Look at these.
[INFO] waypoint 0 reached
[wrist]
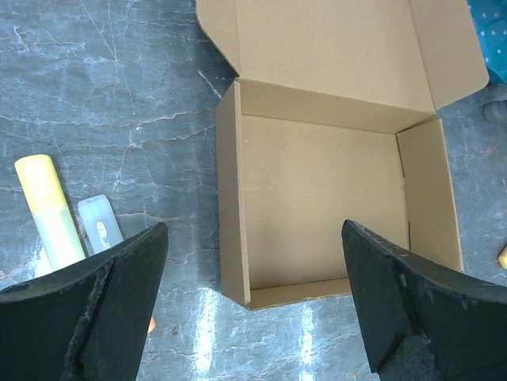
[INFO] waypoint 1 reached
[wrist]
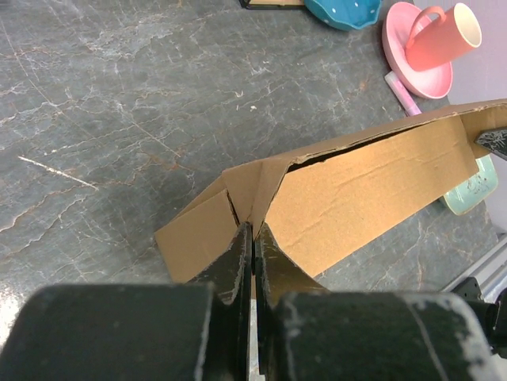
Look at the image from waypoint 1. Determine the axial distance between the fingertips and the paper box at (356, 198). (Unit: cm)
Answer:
4.3 centimeters
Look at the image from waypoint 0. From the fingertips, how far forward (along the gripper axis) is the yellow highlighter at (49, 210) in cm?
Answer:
5.6 centimeters
